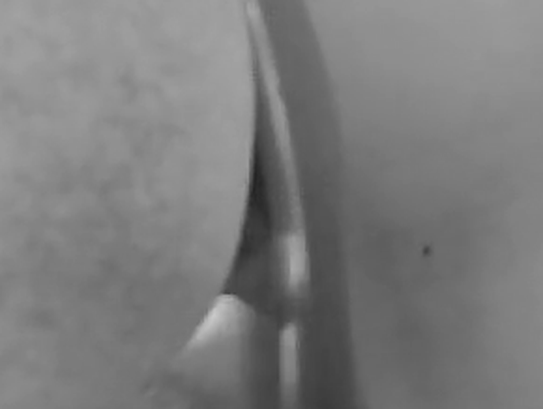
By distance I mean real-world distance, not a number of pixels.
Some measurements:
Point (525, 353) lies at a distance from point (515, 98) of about 3.2 cm.
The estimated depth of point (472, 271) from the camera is 11.9 cm.
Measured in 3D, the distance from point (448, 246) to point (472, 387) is 1.9 cm.
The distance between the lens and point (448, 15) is 11.5 cm.
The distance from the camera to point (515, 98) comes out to 11.3 cm.
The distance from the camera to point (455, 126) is 11.7 cm.
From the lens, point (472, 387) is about 12.2 cm away.
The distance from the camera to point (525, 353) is 11.8 cm.
